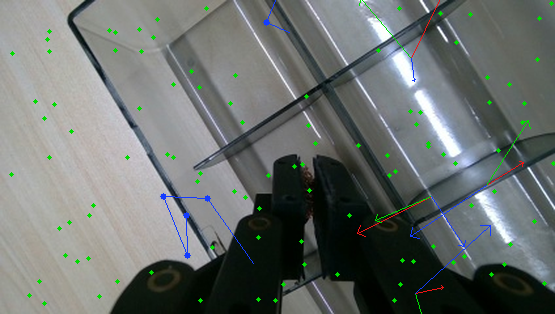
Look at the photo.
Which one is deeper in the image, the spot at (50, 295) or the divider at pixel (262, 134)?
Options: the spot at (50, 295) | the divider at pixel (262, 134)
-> the spot at (50, 295)
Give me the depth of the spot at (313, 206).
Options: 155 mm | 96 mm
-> 96 mm
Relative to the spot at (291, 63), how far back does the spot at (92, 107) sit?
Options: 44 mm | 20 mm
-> 20 mm
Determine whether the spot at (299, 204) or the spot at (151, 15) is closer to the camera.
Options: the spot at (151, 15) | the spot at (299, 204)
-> the spot at (299, 204)
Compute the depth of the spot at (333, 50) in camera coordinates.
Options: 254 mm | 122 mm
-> 122 mm
